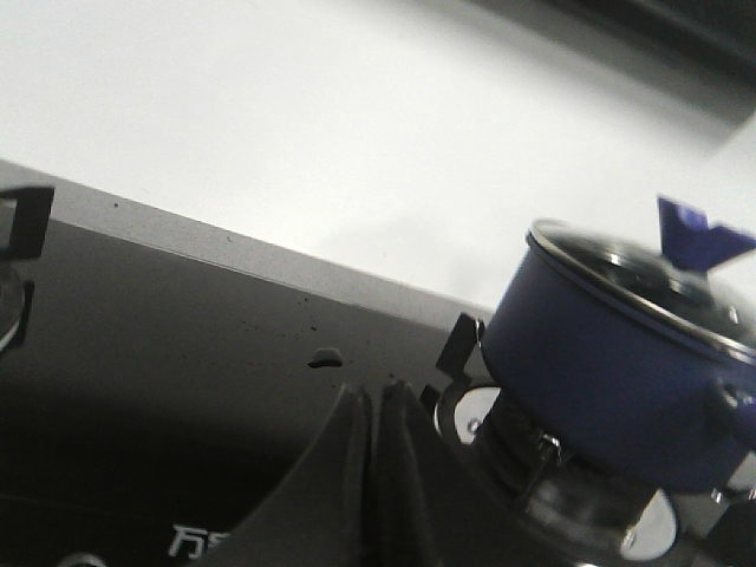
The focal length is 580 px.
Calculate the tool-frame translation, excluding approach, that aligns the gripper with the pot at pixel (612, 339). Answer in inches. It's 4.6 in to the right and 2.5 in down.
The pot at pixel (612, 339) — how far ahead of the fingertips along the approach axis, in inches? 6.0 in along the approach axis.
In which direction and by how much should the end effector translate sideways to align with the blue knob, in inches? 6.9 in to the right.
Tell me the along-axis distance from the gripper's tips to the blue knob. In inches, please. 7.8 in.
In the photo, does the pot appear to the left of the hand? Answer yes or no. no
